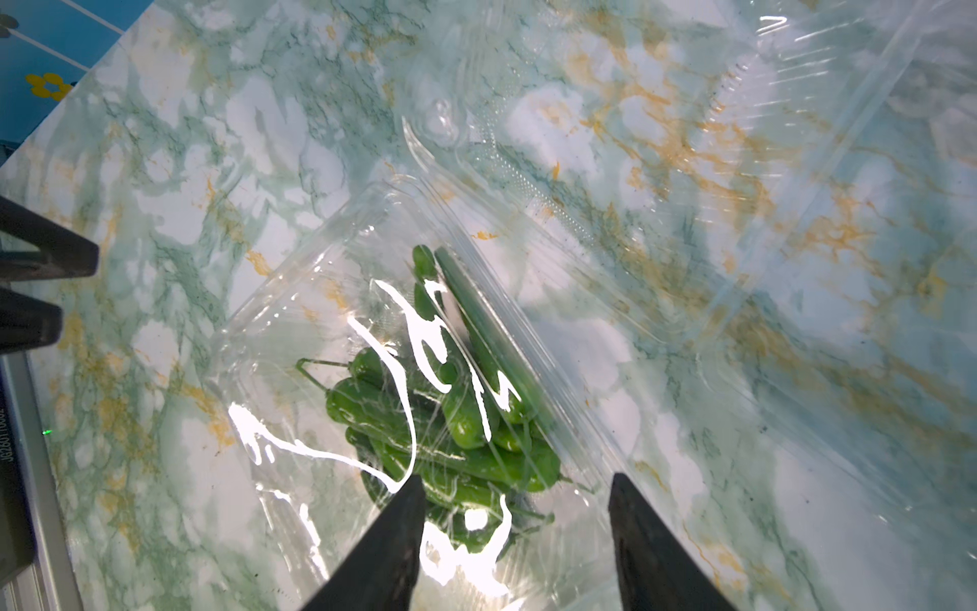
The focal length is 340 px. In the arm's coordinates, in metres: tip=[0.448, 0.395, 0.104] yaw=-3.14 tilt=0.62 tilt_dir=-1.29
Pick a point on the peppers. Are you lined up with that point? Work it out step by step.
Peppers: at (466, 418)
Spot straight below the gripper: (530, 442)
Error right in the image ≈ -0.026 m
Error up in the image ≈ 0.010 m
Image right, in the arm's axes = (cos(yaw), sin(yaw)) = (cos(-3.14), sin(-3.14)) = (-1.000, -0.002)
Image up, in the arm's axes = (-sin(yaw), cos(yaw)) = (0.002, -1.000)
Move = error right × image right + error up × image up = -0.026 × (-1.000, -0.002) + 0.010 × (0.002, -1.000) = (0.026, -0.010) m
Goal = tip + move = (0.448, 0.395) + (0.026, -0.010) = (0.474, 0.385) m
Length of the move = √(0.026² + (-0.010)²) = 0.028 m
Lined up (within 0.02 m)? 0.028 ≥ 0.02, so no
